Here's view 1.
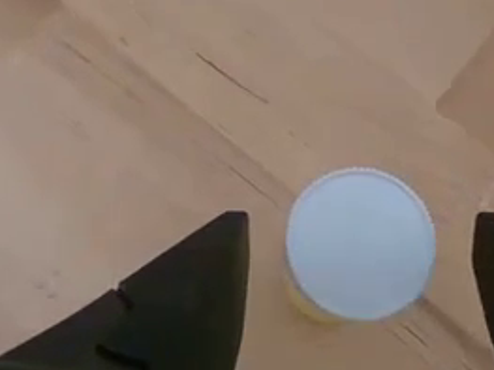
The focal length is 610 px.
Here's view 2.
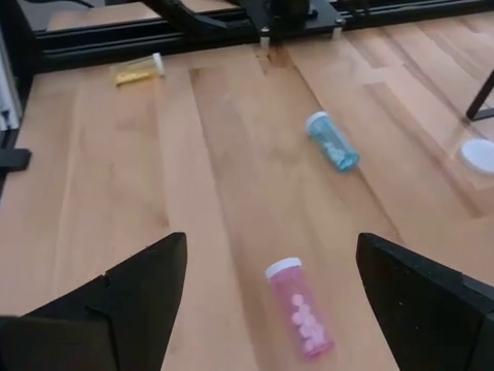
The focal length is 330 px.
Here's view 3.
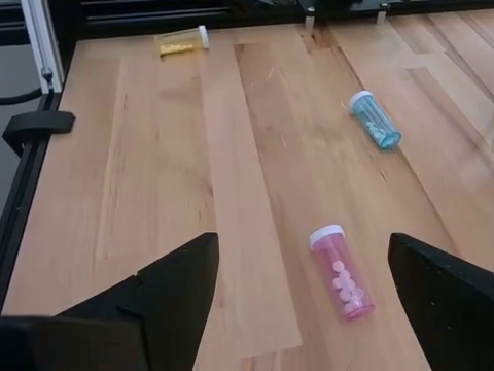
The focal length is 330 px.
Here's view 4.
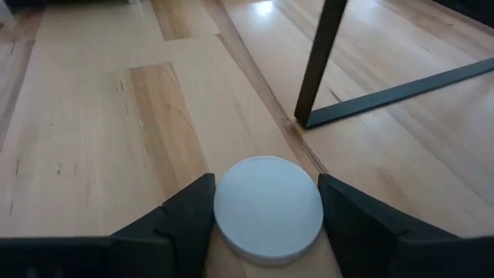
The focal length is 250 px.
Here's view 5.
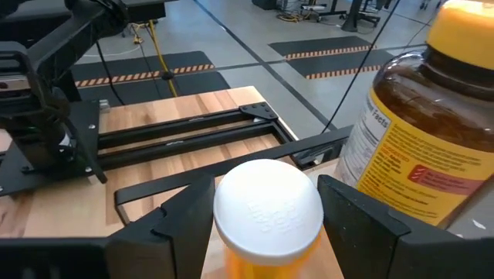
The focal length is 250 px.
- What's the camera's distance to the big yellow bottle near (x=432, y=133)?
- Around 10.2 cm.
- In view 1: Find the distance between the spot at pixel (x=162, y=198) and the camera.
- Around 17.0 cm.
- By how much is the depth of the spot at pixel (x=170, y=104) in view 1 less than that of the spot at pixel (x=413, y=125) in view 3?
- 15.9 cm.
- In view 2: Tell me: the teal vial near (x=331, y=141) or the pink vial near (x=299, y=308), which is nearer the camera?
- The pink vial.
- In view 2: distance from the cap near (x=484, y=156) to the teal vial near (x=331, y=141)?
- Around 15.0 cm.
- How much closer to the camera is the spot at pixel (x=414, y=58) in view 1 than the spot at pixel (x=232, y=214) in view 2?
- 11.1 cm.
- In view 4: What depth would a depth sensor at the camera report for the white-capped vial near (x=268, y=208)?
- Around 8.6 cm.
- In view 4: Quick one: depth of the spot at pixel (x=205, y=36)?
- Around 16.1 cm.
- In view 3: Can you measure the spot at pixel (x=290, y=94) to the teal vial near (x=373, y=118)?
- Around 9.9 cm.
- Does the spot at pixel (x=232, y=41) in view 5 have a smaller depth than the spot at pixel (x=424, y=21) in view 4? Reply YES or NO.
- NO.
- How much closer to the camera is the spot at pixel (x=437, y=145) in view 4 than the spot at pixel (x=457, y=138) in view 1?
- 6.4 cm.
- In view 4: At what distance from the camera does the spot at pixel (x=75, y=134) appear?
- Around 10.9 cm.
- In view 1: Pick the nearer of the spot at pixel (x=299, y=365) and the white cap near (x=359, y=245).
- The white cap near (x=359, y=245).
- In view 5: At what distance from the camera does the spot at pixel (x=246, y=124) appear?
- Around 47.4 cm.
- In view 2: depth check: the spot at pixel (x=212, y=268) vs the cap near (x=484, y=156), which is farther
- The cap near (x=484, y=156).
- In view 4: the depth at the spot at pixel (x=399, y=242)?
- Around 5.7 cm.
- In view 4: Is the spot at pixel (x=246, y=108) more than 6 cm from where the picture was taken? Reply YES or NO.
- YES.
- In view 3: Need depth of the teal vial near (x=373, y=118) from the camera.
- Around 32.2 cm.
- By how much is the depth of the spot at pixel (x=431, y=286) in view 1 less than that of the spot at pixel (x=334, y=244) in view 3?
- 7.7 cm.
